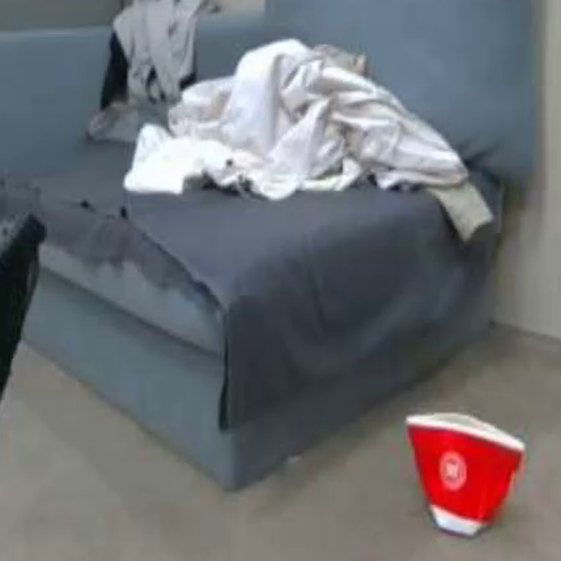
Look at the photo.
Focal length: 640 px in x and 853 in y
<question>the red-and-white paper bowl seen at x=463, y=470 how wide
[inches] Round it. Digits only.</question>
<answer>5</answer>
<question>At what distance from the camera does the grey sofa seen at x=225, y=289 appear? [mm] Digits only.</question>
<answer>835</answer>
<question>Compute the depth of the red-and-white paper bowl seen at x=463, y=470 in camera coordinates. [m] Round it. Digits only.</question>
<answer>0.83</answer>
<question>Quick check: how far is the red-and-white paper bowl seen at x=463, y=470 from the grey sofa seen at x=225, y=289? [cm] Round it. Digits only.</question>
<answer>36</answer>
